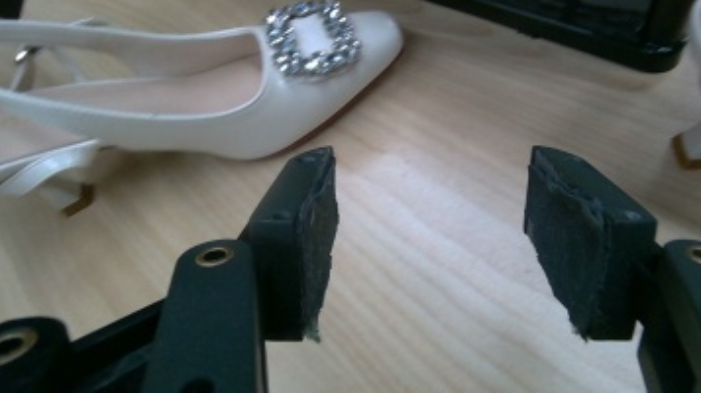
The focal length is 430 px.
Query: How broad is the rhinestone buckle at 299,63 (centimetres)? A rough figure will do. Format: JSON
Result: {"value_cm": 4}
